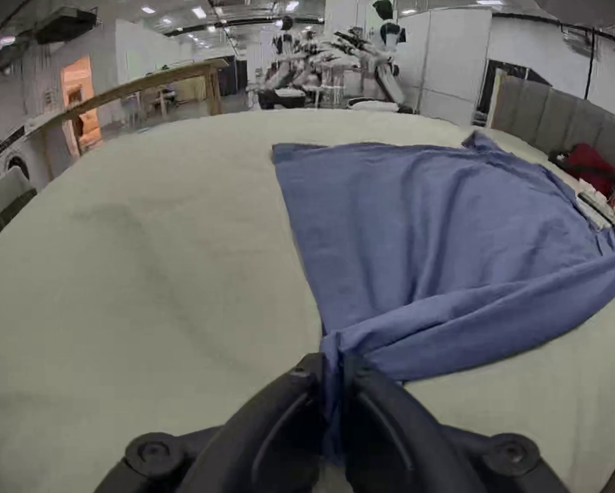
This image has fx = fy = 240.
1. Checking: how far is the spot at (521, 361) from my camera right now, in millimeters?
Close to 95 mm.
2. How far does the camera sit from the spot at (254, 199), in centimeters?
24.9 cm or so.
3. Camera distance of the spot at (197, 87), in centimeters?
About 583.8 cm from the camera.
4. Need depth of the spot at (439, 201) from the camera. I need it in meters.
0.239 m.
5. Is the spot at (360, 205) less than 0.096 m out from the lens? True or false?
false
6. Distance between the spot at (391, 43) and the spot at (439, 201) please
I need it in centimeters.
That's roughly 249.8 cm.
